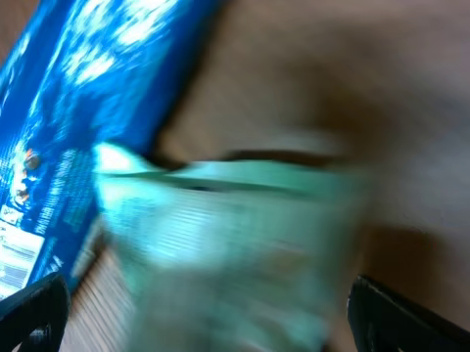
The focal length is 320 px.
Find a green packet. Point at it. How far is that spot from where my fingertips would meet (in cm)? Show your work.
Where the fingertips would meet: pixel (206, 291), depth: about 9.5 cm
Green packet: pixel (232, 230), depth: about 11.5 cm
Ahead = object depth - fingertip depth = 11.5 - 9.5 = 2.0 cm
Right of the fingertips: about 1.0 cm
Down from the fingertips: about -1.5 cm
Straight-line distance = sqrt(ahead^2 + right^2 + down^2) = sqrt(2.0^2 + 1.0^2 + (-1.5)^2) = 2.7 cm
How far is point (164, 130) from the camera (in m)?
0.122
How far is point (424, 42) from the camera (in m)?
0.091
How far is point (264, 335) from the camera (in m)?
0.117
